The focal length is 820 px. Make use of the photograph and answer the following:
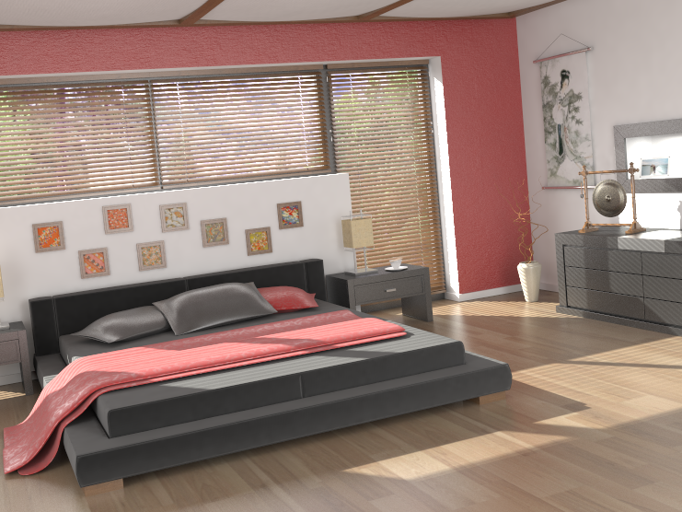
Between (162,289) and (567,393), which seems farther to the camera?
(162,289)

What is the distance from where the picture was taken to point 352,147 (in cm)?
681

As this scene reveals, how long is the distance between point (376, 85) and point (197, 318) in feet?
9.24

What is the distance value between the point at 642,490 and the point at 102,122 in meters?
4.45

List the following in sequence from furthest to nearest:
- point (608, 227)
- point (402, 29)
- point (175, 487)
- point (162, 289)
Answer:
point (402, 29) → point (608, 227) → point (162, 289) → point (175, 487)

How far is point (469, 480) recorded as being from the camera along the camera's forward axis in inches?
129

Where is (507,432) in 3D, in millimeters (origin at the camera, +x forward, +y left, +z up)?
(3790, -758, -803)

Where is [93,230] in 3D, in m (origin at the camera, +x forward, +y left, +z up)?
(5.69, 1.75, 0.18)

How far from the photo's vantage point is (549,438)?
367cm

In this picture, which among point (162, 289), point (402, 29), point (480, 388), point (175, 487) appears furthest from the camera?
point (402, 29)

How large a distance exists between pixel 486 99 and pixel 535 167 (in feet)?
2.41

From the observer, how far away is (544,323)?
5.98m

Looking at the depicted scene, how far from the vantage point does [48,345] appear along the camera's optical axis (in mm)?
5437

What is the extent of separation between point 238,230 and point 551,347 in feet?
7.90

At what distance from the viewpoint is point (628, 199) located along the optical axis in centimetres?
630

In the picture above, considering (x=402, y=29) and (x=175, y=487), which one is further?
(x=402, y=29)

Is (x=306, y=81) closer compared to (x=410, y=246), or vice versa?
(x=306, y=81)

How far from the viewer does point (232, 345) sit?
4422 mm

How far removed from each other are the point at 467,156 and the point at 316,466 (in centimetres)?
412

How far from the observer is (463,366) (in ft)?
14.0

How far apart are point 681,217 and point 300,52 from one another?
3060 mm

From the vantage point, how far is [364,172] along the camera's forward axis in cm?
686

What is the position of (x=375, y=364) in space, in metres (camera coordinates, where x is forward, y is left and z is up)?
(4.10, -0.17, -0.54)
